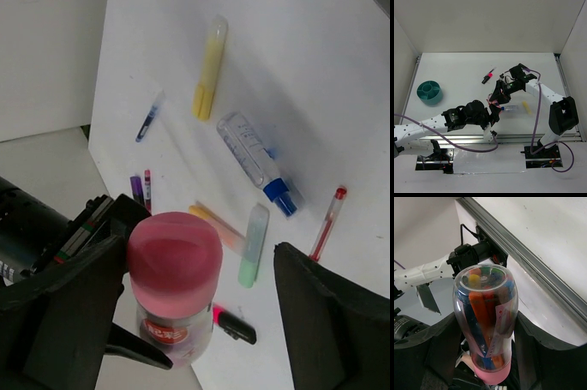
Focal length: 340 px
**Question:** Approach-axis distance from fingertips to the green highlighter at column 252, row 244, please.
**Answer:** 0.146m

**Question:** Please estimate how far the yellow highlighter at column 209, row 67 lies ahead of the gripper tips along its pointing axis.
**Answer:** 0.292m

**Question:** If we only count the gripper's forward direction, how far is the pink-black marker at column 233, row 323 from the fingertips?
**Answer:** 0.108m

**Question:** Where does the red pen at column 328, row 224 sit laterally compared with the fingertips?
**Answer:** right by 0.117m

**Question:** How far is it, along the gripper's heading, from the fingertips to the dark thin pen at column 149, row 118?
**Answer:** 0.383m

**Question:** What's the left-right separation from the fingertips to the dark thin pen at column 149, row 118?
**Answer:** left by 0.099m

